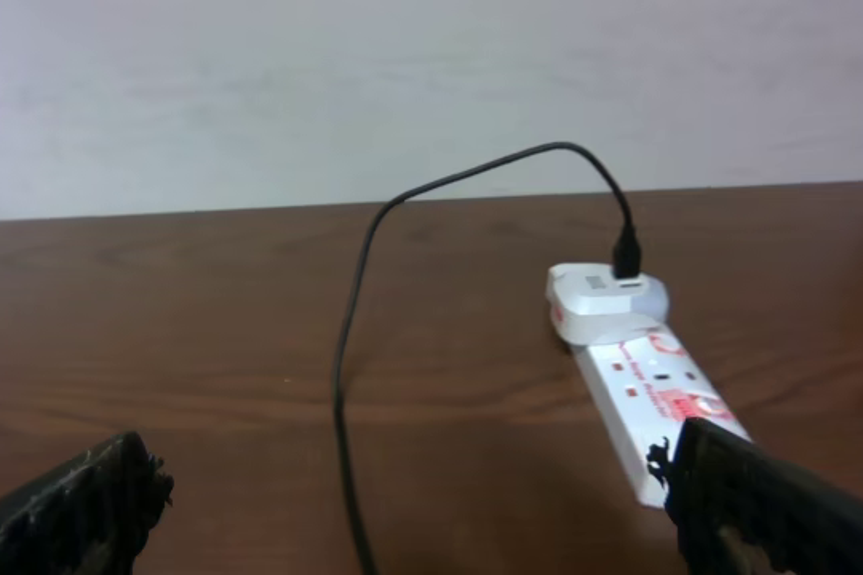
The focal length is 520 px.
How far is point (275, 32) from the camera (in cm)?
52.7
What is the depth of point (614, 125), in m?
0.579
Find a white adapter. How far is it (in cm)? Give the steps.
Position in the image: (604, 309)
Edges: (550, 304), (668, 304)
Size in the image = 668 − 550 = 118 px
Real size ≈ 7.2 cm
Depth = focal length × real size / size in the image = 520 × 7.2 / 118 = 31.7 cm
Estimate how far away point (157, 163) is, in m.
0.598
